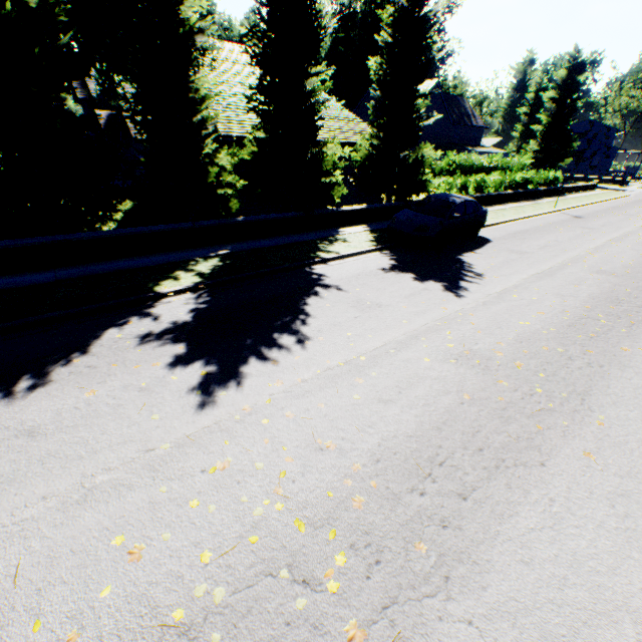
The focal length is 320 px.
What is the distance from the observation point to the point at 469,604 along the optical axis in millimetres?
2561

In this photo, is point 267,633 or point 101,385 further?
point 101,385

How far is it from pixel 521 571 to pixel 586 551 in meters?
0.72

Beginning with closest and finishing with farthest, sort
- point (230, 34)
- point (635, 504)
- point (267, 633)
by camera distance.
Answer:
point (267, 633) < point (635, 504) < point (230, 34)

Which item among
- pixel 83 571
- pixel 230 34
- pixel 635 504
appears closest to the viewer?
pixel 83 571

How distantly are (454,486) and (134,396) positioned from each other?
424 cm

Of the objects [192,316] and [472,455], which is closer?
[472,455]

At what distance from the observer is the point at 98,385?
15.3ft

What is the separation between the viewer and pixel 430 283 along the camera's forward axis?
876cm

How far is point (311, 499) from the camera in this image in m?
3.27

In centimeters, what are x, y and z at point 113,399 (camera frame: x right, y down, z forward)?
(-285, 108, 442)

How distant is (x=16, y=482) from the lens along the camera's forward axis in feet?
10.9

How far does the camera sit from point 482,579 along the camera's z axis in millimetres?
2715

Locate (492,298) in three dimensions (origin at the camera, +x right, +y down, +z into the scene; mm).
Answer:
(4258, -562, 7992)

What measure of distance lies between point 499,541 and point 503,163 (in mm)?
32006

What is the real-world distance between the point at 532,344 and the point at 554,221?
16074mm

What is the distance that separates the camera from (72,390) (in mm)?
4559

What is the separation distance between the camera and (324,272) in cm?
929

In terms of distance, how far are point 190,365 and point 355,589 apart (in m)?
3.78

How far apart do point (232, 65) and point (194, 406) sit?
1836cm

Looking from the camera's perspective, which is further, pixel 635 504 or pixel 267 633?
pixel 635 504

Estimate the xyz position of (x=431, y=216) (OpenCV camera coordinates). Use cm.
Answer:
(406, -384, 1177)

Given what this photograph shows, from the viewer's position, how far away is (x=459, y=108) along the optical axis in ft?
165
